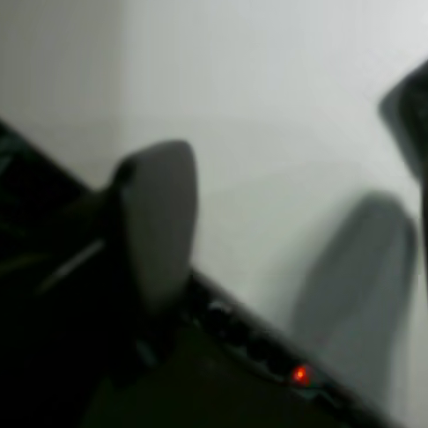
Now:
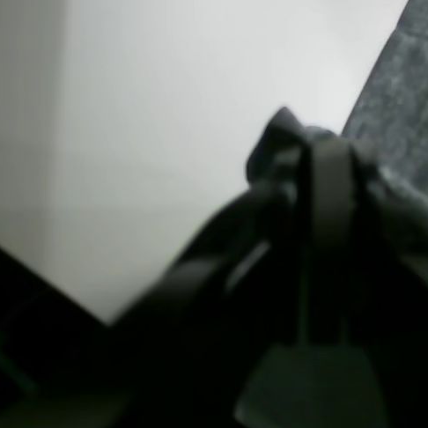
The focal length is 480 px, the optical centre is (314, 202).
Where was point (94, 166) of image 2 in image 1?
[153, 72]
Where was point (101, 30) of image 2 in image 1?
out of view
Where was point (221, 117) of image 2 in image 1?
out of view
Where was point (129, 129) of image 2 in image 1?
[201, 14]
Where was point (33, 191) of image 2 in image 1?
[67, 108]
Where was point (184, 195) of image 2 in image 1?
[284, 117]
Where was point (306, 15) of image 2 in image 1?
out of view
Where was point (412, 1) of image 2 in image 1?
out of view
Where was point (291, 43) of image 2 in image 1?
out of view
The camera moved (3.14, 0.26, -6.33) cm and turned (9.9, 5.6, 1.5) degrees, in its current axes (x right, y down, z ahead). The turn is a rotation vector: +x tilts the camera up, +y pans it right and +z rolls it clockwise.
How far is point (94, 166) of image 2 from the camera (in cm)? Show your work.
In image 1: (153, 72)
Lens distortion: small
With the camera's turn undone = (153, 72) rotated by (-9.9, -5.6, -1.5) degrees = (102, 160)
Parallax in x = 102 - 94 = 8 px, too small to triangulate
Depth ≈ 19.2 cm
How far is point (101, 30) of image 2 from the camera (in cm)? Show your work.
In image 1: out of view, so can't triangulate
Depth ≈ 20.8 cm
